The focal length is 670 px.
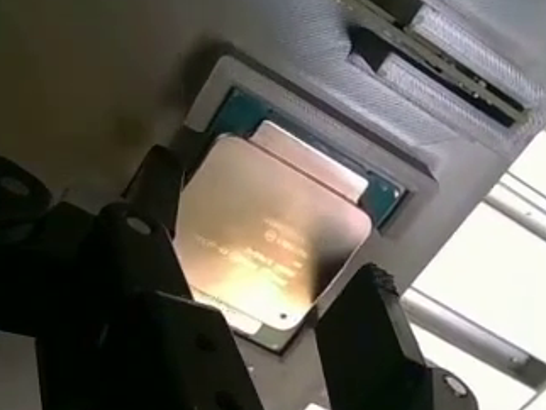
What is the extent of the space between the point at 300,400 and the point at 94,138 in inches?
3.74

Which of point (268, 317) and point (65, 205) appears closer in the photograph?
point (65, 205)

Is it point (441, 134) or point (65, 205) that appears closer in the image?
point (65, 205)

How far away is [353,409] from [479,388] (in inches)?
3.62

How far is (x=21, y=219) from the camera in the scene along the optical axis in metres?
0.103

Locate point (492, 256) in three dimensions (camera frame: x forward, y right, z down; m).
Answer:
(0.186, 0.060, 0.014)

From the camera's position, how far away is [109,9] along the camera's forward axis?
0.145 m

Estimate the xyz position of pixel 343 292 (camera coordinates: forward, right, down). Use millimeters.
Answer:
(155, 16, 20)

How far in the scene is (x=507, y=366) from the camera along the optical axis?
20.5cm

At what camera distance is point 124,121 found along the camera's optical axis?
155 mm

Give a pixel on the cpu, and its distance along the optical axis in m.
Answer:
[261, 226], 0.152 m

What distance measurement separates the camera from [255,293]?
16.0cm

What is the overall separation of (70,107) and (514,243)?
12.0 cm

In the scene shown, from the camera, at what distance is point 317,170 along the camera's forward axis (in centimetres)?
15.1

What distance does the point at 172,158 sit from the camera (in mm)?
145

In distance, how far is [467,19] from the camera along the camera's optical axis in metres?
0.151

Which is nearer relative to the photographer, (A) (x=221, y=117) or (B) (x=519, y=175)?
(A) (x=221, y=117)

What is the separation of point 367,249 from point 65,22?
0.291 ft
